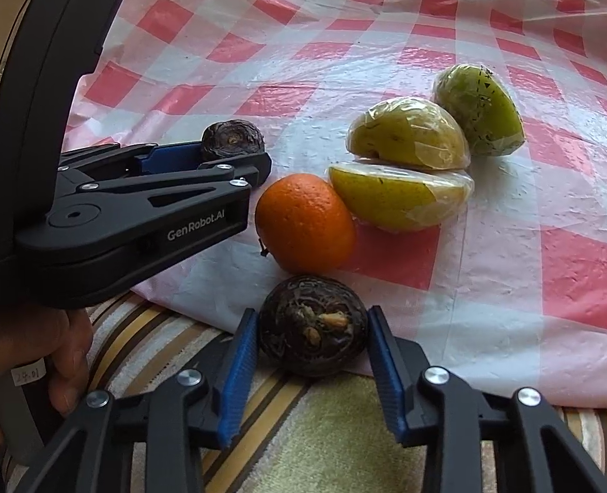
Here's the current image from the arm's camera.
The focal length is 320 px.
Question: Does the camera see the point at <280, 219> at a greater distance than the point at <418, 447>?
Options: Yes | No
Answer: Yes

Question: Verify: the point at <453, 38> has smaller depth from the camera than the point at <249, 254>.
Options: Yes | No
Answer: No

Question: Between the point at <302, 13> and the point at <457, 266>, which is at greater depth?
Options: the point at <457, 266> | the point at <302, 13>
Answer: the point at <302, 13>

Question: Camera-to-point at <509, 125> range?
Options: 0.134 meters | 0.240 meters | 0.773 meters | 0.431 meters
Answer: 0.134 meters

